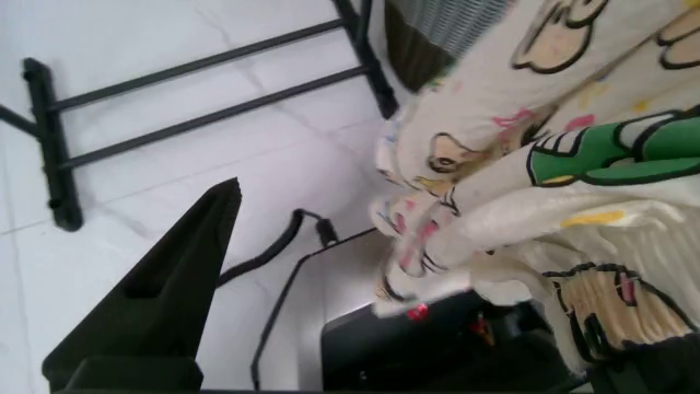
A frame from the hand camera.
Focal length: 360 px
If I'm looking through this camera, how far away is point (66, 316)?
25.9 inches

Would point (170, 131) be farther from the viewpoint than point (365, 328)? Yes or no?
Yes

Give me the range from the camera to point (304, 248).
28.5 inches

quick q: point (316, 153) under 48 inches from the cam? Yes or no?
Yes

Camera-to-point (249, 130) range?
31.0 inches

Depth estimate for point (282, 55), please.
33.2 inches

